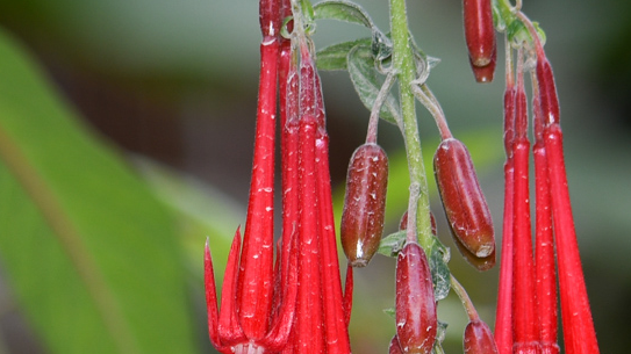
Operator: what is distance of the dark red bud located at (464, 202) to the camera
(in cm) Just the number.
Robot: 27.1
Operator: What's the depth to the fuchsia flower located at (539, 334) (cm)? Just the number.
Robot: 28.0
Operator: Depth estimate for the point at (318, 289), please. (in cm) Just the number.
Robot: 26.9
